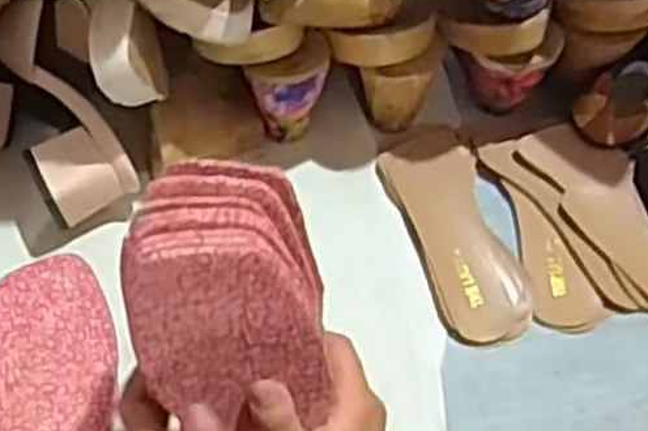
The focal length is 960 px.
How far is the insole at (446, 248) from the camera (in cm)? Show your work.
Endpoints: (414, 130), (505, 342)
True size ≈ 16.7 cm
Size in pixels = √((505 - 414)² + (342 - 130)²) = 231 px
Depth = focal length × true size / size in pixels = 960 × 16.7 / 231 = 69.4 cm
